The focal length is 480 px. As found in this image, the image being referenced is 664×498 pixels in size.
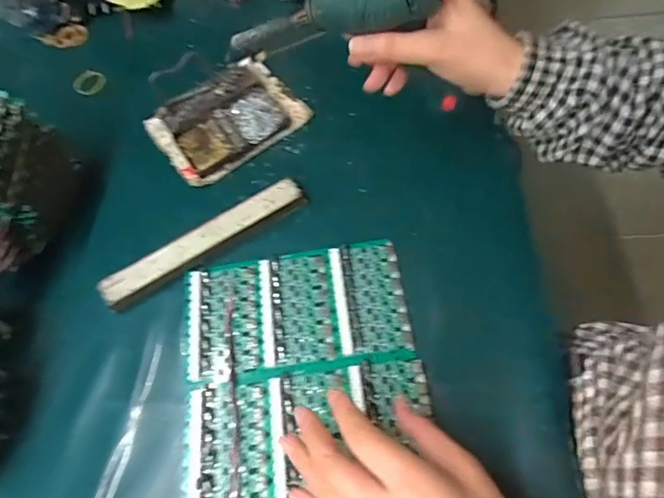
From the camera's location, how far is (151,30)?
606 mm

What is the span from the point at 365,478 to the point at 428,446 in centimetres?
5.0

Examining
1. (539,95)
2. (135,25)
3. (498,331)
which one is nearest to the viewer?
(539,95)

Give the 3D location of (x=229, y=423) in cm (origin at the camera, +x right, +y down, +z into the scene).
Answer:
(-7.9, 13.4, 37.0)

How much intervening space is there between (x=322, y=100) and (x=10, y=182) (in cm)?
30.4

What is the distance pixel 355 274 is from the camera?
0.419m

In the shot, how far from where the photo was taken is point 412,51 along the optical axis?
1.137 ft

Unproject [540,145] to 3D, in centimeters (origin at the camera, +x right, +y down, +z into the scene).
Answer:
(17.5, -8.7, 40.3)

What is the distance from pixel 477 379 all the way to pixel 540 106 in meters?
0.212

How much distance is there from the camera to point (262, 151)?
49.9 centimetres

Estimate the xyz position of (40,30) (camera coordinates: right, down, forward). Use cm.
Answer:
(-37.1, -27.8, 61.3)

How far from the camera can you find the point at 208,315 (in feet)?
1.362

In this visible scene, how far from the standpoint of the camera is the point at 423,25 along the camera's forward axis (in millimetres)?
340

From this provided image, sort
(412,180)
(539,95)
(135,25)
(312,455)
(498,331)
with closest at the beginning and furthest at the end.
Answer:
(312,455) < (539,95) < (498,331) < (412,180) < (135,25)

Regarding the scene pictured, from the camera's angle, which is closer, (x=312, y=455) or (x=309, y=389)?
(x=312, y=455)

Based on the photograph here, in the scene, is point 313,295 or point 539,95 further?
point 313,295

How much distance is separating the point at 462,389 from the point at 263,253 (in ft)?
0.676

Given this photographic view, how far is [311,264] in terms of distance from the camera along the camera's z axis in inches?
16.87

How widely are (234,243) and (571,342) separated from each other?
12.82 inches

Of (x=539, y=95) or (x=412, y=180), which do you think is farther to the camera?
(x=412, y=180)

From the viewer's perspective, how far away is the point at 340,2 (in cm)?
33.6

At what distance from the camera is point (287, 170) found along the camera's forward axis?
483 mm

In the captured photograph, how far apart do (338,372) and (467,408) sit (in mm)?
101
